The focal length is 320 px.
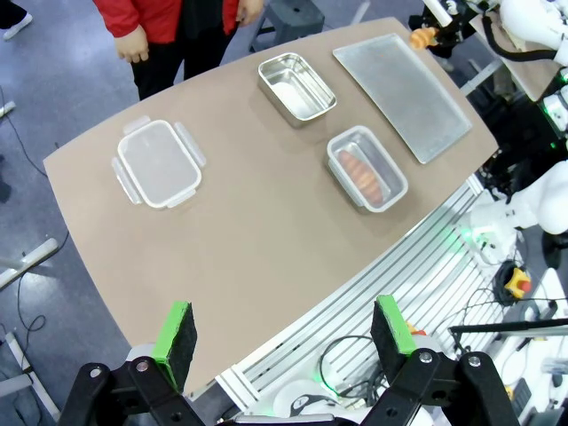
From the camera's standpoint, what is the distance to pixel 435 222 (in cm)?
93.1

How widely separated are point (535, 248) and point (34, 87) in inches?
152.45

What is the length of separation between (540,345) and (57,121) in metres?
2.576

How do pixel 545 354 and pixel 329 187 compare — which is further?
pixel 545 354

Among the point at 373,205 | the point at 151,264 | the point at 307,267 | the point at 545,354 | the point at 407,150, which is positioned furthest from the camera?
the point at 545,354

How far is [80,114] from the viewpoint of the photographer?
1512 millimetres

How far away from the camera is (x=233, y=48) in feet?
6.038

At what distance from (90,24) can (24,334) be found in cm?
200.3

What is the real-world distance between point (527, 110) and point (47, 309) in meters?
2.976

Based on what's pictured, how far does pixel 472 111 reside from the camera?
0.929 meters

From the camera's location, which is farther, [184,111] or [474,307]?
[474,307]

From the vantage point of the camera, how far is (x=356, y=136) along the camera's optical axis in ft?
2.391

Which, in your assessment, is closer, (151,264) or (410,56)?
(151,264)

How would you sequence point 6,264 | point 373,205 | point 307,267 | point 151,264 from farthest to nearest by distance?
point 6,264 > point 373,205 > point 307,267 > point 151,264

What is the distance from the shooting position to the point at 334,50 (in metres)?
0.832

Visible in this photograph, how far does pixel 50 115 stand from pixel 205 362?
1.746 meters

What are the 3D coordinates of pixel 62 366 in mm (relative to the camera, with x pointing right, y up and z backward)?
(-1091, -731, -1200)

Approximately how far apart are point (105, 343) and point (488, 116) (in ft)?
9.309

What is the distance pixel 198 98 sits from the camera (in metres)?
0.703

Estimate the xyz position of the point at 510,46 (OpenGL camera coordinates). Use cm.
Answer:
(137.2, 103.5, -139.7)

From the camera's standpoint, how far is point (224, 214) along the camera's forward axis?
64.7cm

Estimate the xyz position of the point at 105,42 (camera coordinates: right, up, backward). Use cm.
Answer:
(-116.8, 114.9, -165.6)

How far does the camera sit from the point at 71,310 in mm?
1281
